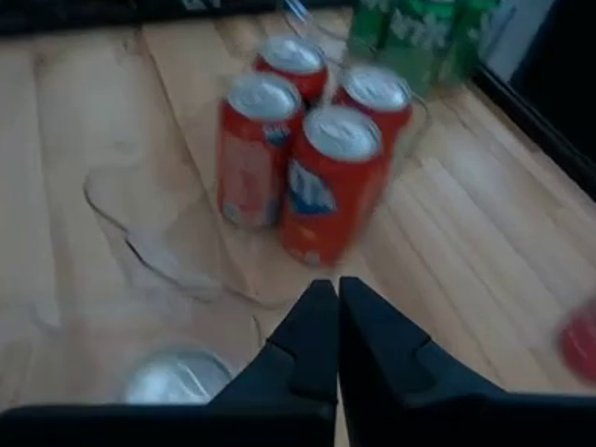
Work out whether the spot at pixel 69,375 or the spot at pixel 98,238 is the more distant one.
The farther one is the spot at pixel 98,238.
What's the depth to the spot at pixel 243,185?
Looks like 0.384 m.
The spot at pixel 59,56 is how far from the camera?
About 0.567 m from the camera.
Need to know if the spot at pixel 20,130 is further from the camera than the spot at pixel 378,312. (Y/N)
Y.
